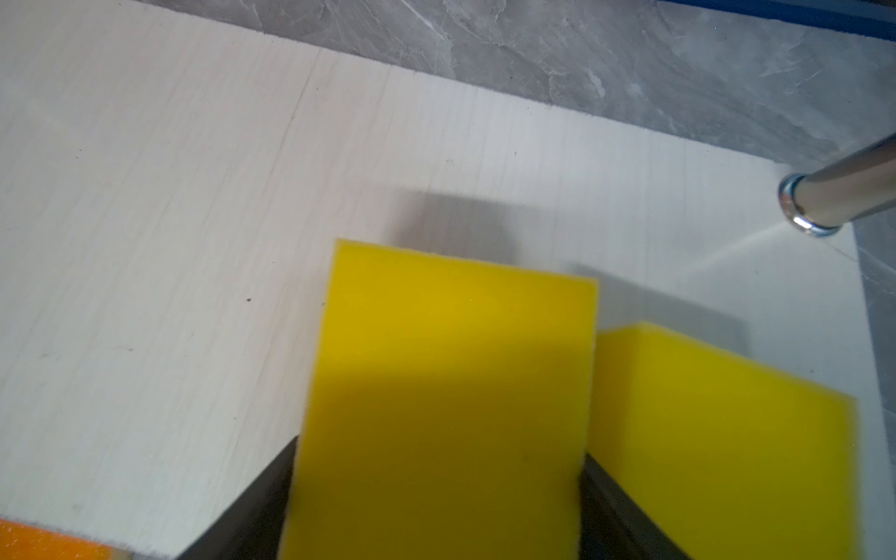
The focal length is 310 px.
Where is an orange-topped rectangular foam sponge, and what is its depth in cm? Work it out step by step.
Pixel: (440, 456)
Opposite edges: (309, 399), (584, 441)
Size in the image = √((584 − 309)² + (441 − 399)²) = 278 px
Physical size ≈ 6.8 cm
Depth = focal length × physical size ÷ size in the image = 310 × 6.8 ÷ 278 = 7.6 cm
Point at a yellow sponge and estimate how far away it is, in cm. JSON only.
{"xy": [723, 440], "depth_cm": 9.2}
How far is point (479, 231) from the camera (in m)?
0.135
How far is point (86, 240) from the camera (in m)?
0.123
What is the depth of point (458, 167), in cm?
14.3
